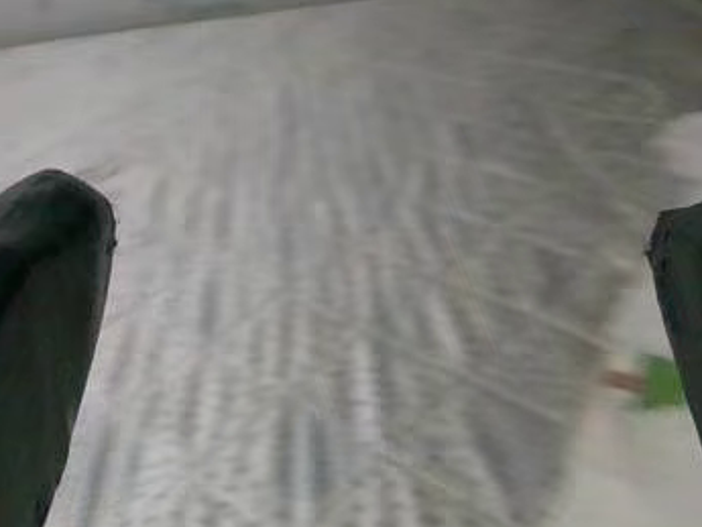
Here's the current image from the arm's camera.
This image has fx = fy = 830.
Input: depth from camera for point 241,289
(in centimeters) Reply in plain English.
Output: From the look of it, point 241,289 is 75.1 centimetres from the camera.
Input: Identify the one closer to the camera: point 182,261 or point 310,466. Reply in plain English.
Output: Comparing how far point 182,261 and point 310,466 are from the camera, the nearer is point 310,466.
Input: What's the spatial distance between point 182,261 and point 373,507? (in centimeters) Reply in plain English.
Output: The estimated distance from point 373,507 to point 182,261 is 33.8 centimetres.
Input: Estimate depth: point 454,277. (in centimeters) Reply in plain English.
Output: Point 454,277 appears at a camera distance of 73.8 centimetres.
Input: How far is point 363,312 from where the picture was taken? (in centimeters) Reply in plain English.
Output: From the viewpoint of this photo, point 363,312 is 71.0 centimetres away.
Input: is point 373,507 behind point 446,208 depth-wise
Return a boolean.
Output: false
